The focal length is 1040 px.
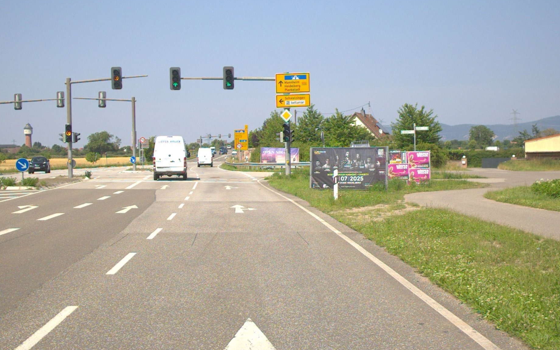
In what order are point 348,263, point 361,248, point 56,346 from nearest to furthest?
point 56,346 → point 348,263 → point 361,248

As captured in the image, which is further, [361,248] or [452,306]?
[361,248]

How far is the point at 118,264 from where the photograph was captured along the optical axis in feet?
48.1

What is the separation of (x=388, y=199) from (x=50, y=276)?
23.1 metres

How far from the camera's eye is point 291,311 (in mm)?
10281

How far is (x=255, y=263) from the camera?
1491cm

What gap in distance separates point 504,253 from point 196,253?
188 inches

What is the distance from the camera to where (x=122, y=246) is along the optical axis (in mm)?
17804

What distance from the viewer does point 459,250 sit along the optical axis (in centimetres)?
1653

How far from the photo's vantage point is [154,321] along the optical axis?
31.7 feet

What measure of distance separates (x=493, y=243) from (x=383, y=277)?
5.39 meters

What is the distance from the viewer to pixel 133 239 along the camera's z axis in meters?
19.2

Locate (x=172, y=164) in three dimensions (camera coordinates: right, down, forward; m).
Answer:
(-6.30, -0.61, 61.05)

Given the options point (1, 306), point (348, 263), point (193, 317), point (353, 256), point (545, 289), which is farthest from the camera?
point (353, 256)

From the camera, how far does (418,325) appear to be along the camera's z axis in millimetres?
9426

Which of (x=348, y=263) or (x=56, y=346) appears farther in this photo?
(x=348, y=263)

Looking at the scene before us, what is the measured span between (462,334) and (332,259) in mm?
6757

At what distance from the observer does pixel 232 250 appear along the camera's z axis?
17.1 metres

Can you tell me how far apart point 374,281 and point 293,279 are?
0.99 metres

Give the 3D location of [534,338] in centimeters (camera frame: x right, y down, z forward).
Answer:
(202, 129, 831)

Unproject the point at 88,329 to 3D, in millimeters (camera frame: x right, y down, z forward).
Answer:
(-1688, 1350, 9161)

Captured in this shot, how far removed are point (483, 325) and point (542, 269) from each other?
3970 mm

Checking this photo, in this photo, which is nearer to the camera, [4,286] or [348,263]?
[4,286]
